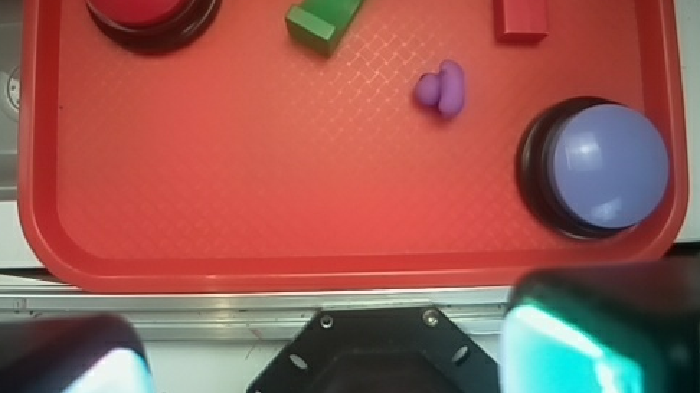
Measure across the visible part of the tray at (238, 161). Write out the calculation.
Actual size ≈ 41.0 cm
Opposite edges: (25, 58), (676, 58)
Size in pixels = 676 - 25 = 651 px
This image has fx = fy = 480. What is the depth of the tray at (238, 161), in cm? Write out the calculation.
Depth = focal length · actual size / size in pixels = 480 · 41.0 / 651 = 30.2 cm
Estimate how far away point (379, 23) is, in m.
0.30
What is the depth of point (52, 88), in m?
0.29
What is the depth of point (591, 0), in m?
0.30
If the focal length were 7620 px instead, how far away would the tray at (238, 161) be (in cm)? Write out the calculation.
Depth = focal length · actual size / size in pixels = 7620 · 41.0 / 651 = 479.9 cm
